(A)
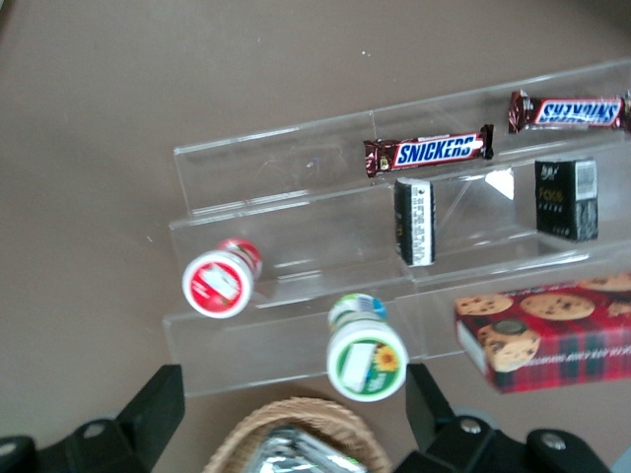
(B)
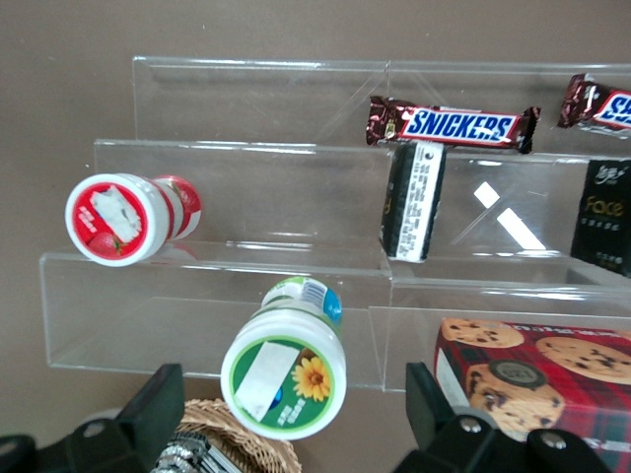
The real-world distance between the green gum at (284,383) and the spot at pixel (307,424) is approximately 2.1 centimeters.
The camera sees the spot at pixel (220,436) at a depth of 40.3 centimeters.
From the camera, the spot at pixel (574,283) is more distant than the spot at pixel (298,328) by 12.4 centimeters.
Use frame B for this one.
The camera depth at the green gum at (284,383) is 16.0 centimeters.
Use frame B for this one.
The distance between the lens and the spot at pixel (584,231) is 26.7 centimeters.
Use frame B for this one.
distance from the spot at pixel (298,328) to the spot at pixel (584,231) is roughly 22.8 centimeters
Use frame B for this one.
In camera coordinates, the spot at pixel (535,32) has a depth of 34.4 centimeters.
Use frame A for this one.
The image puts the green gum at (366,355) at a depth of 25.8 centimeters.
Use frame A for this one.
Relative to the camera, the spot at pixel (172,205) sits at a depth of 47.3 centimeters.
